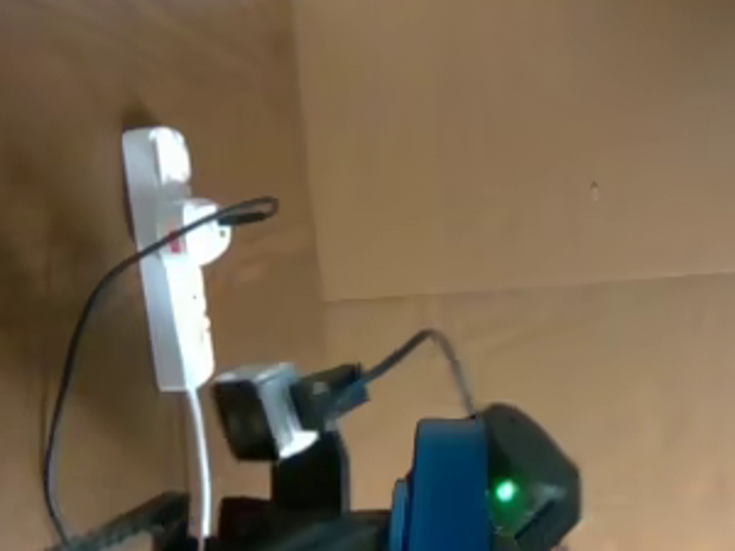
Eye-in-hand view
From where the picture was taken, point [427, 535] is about 76 mm away.
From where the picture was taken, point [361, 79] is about 1004 mm away.
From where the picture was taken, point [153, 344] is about 640 mm away.
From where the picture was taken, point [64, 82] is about 566 mm away.
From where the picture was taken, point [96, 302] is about 581 mm away.
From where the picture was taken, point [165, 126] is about 699 mm away.
